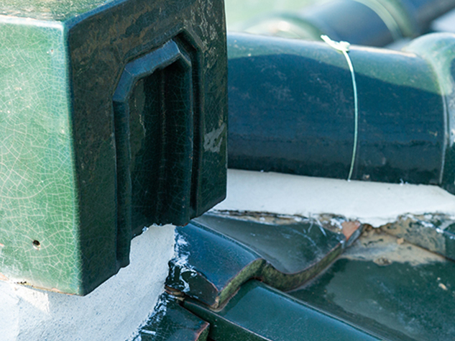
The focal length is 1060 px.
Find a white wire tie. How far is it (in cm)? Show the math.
Pixel: (344, 51)
Edge pixels: (341, 41), (350, 179)
Apparent size = √((350 − 341)² + (179 − 41)²) = 138 px
True size ≈ 17.0 cm
Distance from the camera = focal length × true size / apparent size = 1060 × 17.0 / 138 = 130.6 cm
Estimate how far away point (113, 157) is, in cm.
91.2
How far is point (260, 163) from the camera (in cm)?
124.2
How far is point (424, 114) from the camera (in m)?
1.273
